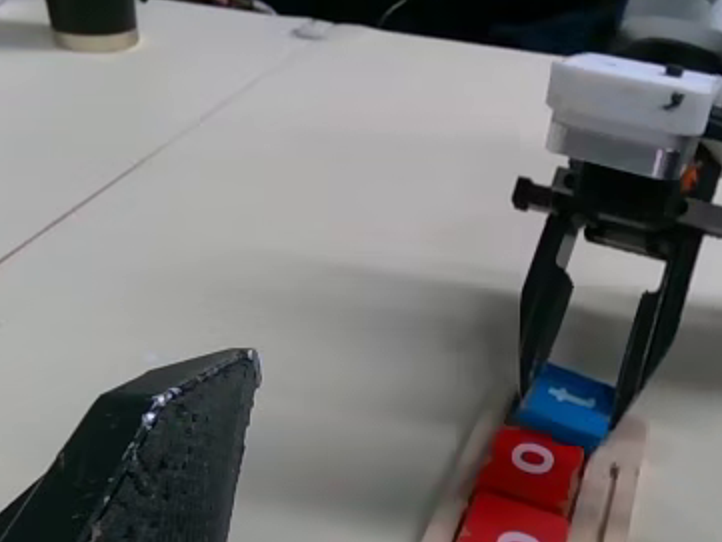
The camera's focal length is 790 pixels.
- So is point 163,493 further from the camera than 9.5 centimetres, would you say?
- no
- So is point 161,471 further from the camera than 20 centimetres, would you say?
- no
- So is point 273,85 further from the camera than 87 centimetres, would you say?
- no
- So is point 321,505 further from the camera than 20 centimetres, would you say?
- yes
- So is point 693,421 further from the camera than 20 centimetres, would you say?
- yes
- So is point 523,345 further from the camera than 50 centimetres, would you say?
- no
